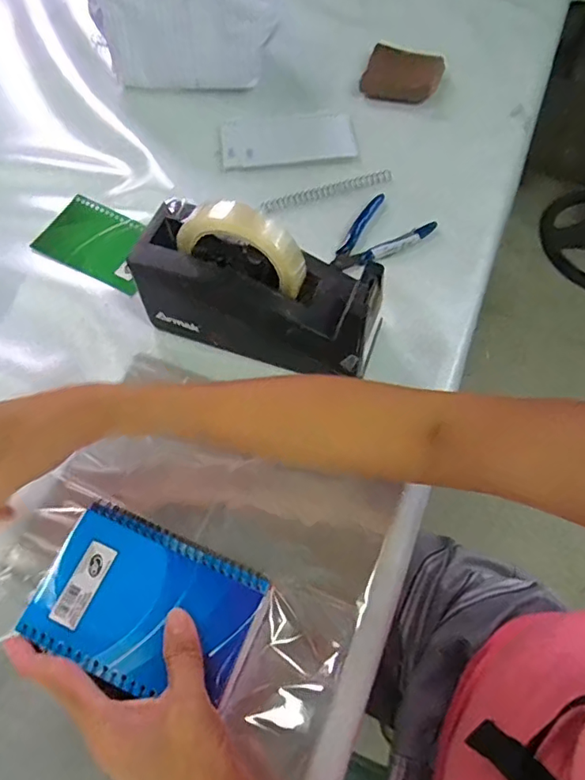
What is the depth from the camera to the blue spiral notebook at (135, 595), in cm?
32.8
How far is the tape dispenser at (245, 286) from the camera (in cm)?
43.3
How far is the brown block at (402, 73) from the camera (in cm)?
64.4
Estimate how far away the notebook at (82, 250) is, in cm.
53.6
